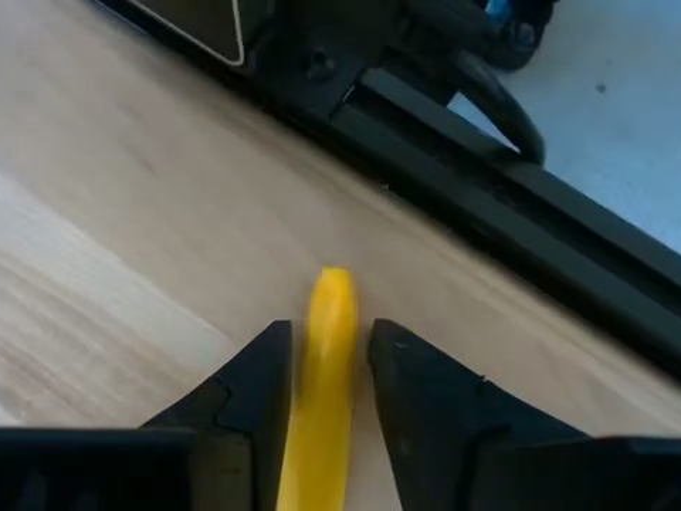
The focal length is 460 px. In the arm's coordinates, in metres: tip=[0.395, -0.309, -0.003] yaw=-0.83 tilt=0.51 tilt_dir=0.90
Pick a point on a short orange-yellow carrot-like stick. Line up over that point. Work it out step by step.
Short orange-yellow carrot-like stick: pixel (322, 383)
Going straight down, the gripper lands at: (334, 340)
Error right in the image: about -0.003 m
Error up in the image: about -0.009 m
Image right, in the arm's axes = (cos(yaw), sin(yaw)) = (cos(-0.83), sin(-0.83)) = (0.675, -0.738)
Image up, in the arm's axes = (-sin(yaw), cos(yaw)) = (0.738, 0.675)
Move = error right * image right + error up * image up = -0.003 * (0.675, -0.738) + (-0.009) * (0.738, 0.675) = (-0.009, -0.004) m
New position = tip + move = (0.395, -0.309) + (-0.009, -0.004) = (0.386, -0.313) m
Distance to move = sqrt((-0.009)^2 + (-0.004)^2) = 0.010 m
Lined up before moving (within 0.02 m)? 0.010 < 0.02, so yes
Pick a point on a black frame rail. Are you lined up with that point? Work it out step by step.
Black frame rail: pixel (544, 213)
Going straight down, the gripper lands at: (334, 340)
Error right in the image: about 0.052 m
Error up in the image: about 0.031 m
Image right, in the arm's axes = (cos(yaw), sin(yaw)) = (cos(-0.83), sin(-0.83)) = (0.675, -0.738)
Image up, in the arm's axes = (-sin(yaw), cos(yaw)) = (0.738, 0.675)
Move = error right * image right + error up * image up = 0.052 * (0.675, -0.738) + 0.031 * (0.738, 0.675) = (0.058, -0.017) m
New position = tip + move = (0.395, -0.309) + (0.058, -0.017) = (0.453, -0.326) m
Distance to move = sqrt(0.058^2 + (-0.017)^2) = 0.060 m
Lined up (within 0.02 m)? 0.060 >= 0.02, so no
